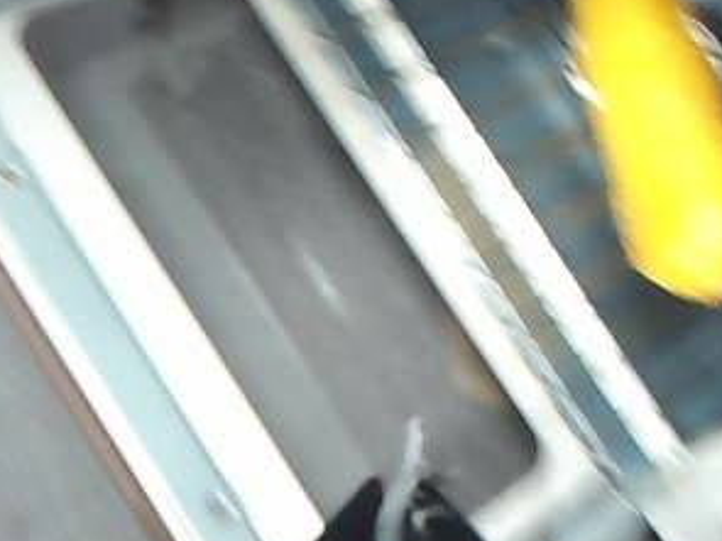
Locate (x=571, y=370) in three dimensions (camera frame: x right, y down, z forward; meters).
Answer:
(0.080, 0.038, 0.414)

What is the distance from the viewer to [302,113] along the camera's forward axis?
1.481 feet

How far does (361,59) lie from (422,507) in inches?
12.98

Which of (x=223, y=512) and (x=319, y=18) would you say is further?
(x=319, y=18)

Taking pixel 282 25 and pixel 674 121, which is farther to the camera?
pixel 282 25

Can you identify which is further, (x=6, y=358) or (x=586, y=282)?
(x=586, y=282)

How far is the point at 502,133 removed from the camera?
441 mm

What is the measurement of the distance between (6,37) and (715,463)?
29.1cm

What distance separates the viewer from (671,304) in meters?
0.408

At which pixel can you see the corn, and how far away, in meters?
(664, 157), 0.383 meters

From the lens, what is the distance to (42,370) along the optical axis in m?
0.367

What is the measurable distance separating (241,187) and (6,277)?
95 mm

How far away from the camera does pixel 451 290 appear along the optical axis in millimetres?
440

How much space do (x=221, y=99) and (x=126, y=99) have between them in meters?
0.038

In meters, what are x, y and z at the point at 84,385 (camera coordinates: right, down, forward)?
(-0.081, 0.034, 0.327)

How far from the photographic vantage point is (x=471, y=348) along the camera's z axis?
1.450 ft

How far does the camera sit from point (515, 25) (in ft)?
1.522

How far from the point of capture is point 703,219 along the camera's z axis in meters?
0.375

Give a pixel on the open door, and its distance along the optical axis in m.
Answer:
(128, 324), 0.341 m
